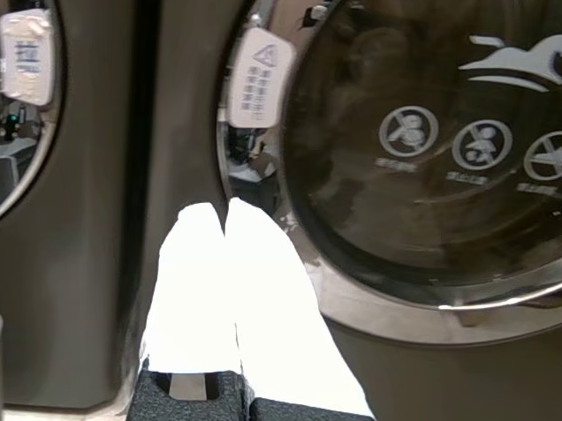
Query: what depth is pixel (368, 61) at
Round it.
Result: 59 centimetres
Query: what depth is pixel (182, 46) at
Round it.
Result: 58 centimetres
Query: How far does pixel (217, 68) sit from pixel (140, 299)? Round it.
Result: 35 centimetres
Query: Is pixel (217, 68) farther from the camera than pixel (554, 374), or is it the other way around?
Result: Pixel (554, 374)
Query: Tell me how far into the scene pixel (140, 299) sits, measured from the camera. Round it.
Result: 77 centimetres
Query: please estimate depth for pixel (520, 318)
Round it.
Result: 73 centimetres
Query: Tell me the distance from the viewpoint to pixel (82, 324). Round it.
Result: 78 centimetres
